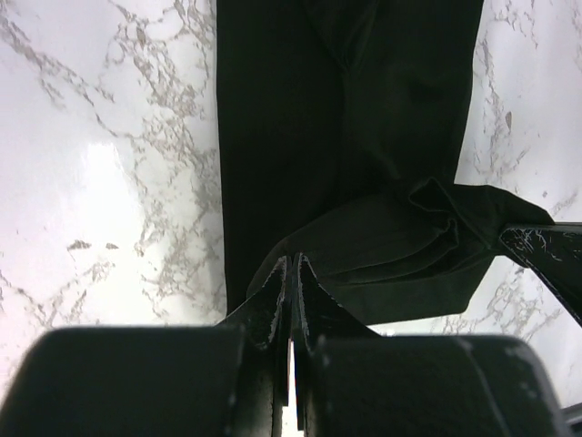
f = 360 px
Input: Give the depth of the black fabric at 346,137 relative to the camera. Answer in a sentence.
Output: The scene depth at the black fabric at 346,137 is 25.4 cm.
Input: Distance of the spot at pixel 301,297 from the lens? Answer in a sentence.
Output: Looking through the camera, the spot at pixel 301,297 is about 9.7 cm away.
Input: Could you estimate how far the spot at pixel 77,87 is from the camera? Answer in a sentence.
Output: Judging by eye, the spot at pixel 77,87 is 21.1 cm from the camera.
